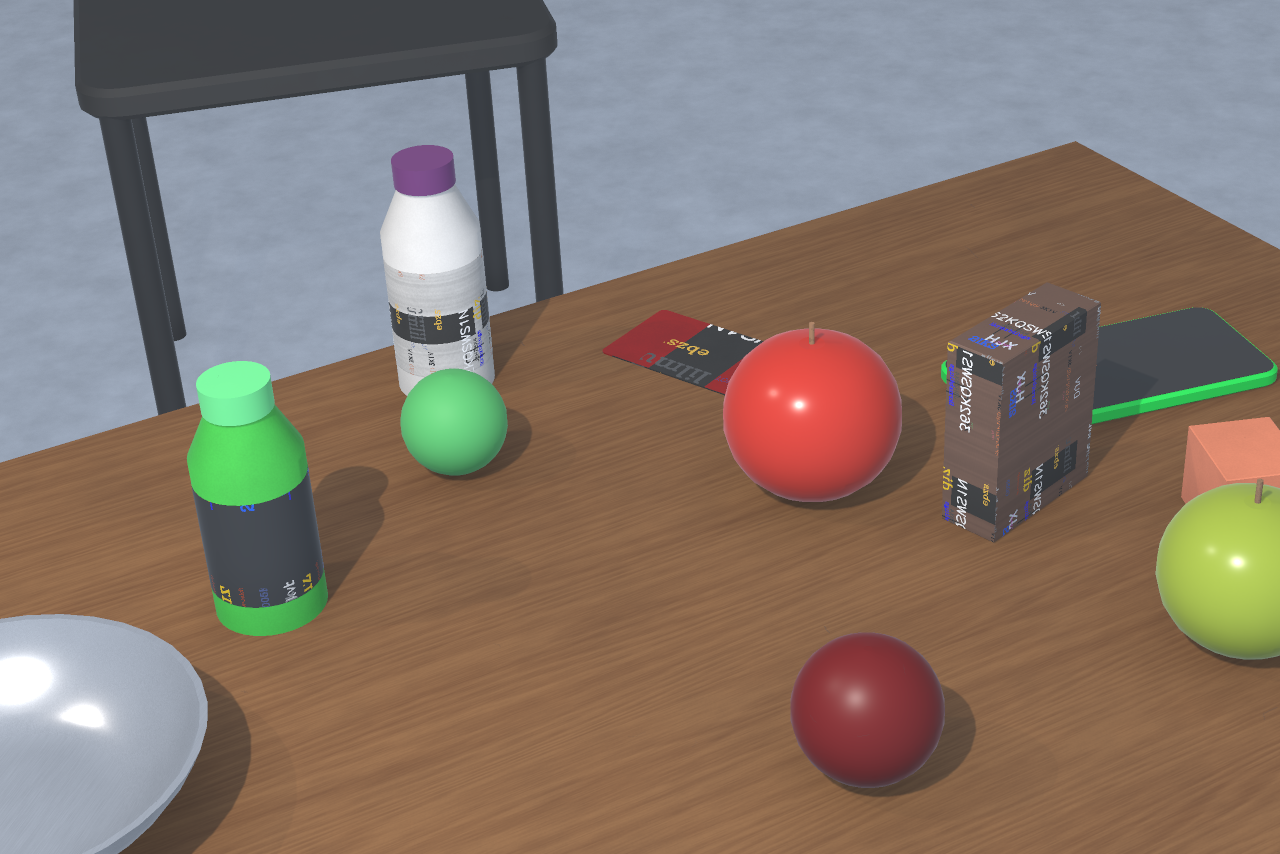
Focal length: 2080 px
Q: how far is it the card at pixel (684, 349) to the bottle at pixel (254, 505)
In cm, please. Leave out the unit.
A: 29.6
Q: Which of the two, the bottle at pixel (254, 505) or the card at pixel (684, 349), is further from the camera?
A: card
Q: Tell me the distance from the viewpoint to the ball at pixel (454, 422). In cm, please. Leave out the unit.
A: 95.2
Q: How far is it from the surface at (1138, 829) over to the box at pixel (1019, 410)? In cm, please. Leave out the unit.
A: 20.3
